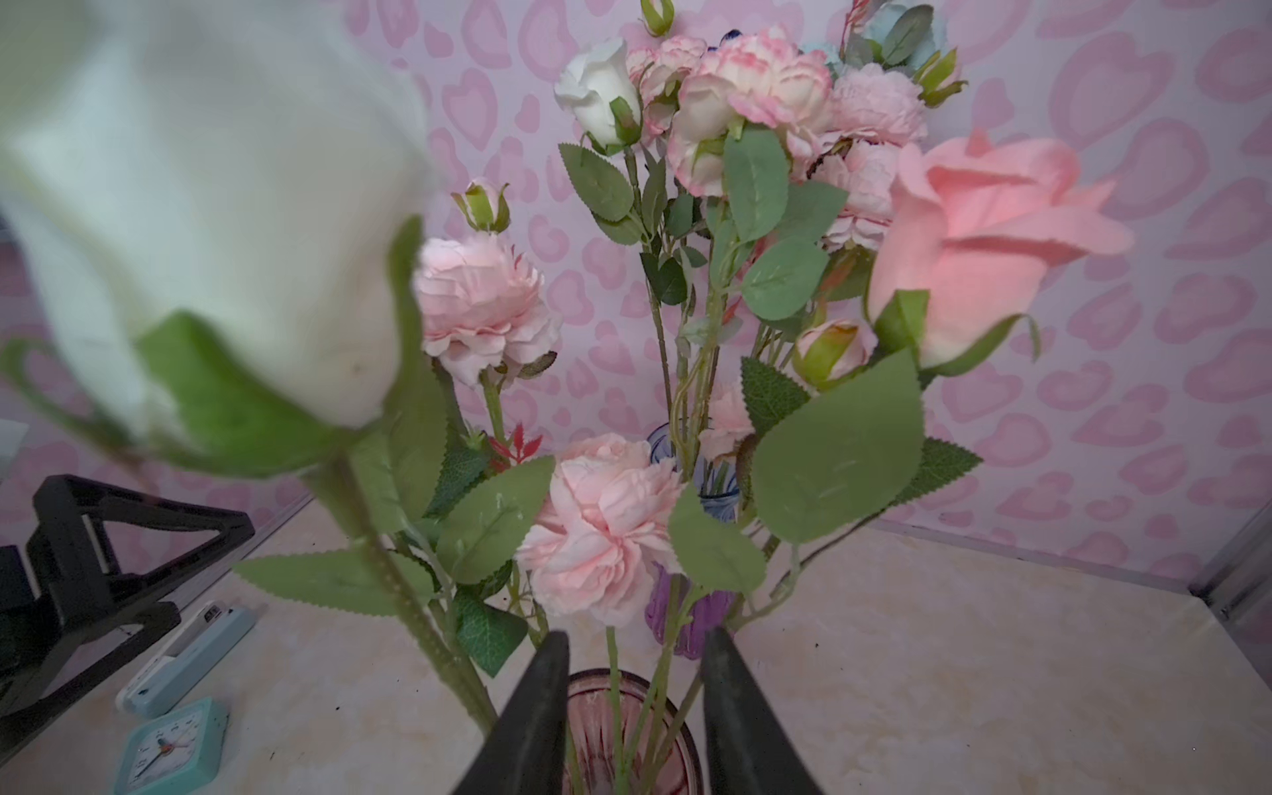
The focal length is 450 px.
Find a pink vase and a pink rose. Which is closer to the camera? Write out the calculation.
Pink vase: pixel (589, 683), depth ≈ 23.9 cm
Pink rose: pixel (492, 321), depth ≈ 18.0 cm
Compare the depths: 18.0 < 23.9
Answer: pink rose
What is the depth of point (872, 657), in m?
0.453
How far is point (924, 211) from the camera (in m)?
0.122
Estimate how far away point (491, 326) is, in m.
0.181
